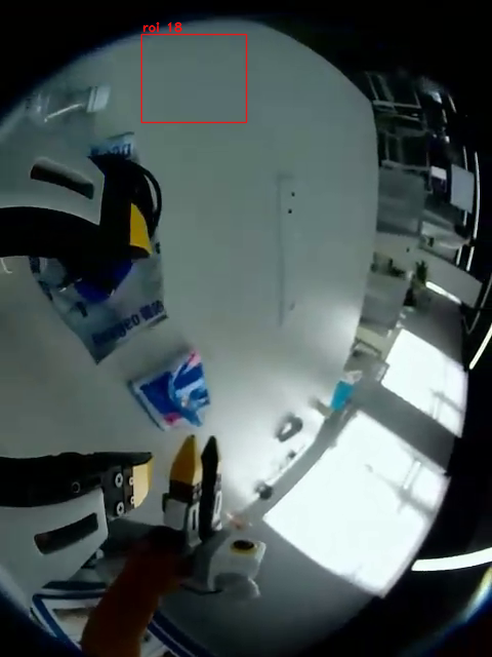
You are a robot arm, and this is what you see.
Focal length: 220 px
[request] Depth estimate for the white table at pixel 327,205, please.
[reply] 372 millimeters
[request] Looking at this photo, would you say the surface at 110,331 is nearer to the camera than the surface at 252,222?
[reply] Yes
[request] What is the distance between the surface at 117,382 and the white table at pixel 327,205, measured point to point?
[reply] 516 millimeters
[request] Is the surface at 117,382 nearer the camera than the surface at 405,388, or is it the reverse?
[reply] The surface at 117,382
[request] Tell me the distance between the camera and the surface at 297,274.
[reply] 413 millimeters
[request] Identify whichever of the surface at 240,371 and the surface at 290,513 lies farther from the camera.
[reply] The surface at 290,513
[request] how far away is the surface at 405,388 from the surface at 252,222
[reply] 3367 millimeters
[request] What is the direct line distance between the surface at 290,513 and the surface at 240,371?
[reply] 2125 millimeters
